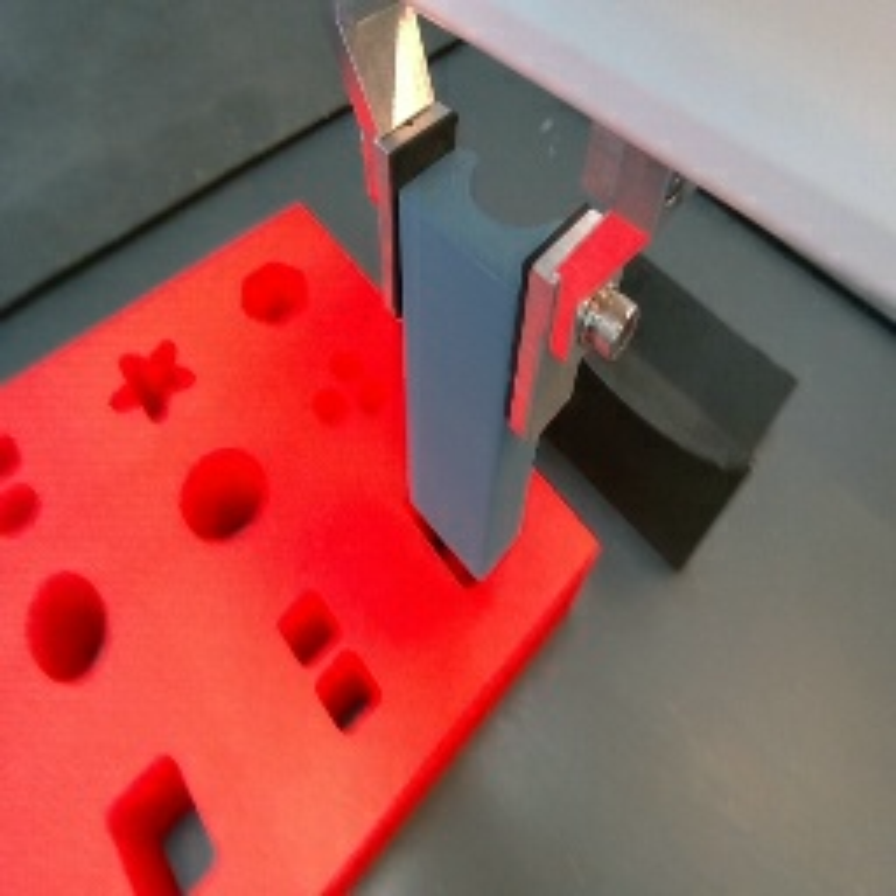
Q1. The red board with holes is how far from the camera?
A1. 217 mm

